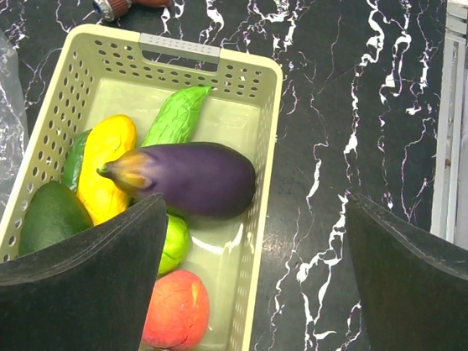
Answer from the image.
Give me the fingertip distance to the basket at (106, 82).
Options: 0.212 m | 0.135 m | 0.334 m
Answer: 0.334 m
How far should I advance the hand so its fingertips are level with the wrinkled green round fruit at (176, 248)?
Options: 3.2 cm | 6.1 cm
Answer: 6.1 cm
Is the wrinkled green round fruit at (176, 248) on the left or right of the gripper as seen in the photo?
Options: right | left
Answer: left
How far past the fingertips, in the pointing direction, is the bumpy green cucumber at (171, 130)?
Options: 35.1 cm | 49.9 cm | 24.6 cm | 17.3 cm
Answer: 17.3 cm
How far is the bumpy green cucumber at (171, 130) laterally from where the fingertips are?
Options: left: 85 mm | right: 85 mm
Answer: left: 85 mm
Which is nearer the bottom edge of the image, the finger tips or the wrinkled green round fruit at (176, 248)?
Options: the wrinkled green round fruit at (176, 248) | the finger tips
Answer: the wrinkled green round fruit at (176, 248)
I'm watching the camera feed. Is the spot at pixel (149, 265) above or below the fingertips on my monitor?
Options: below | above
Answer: below
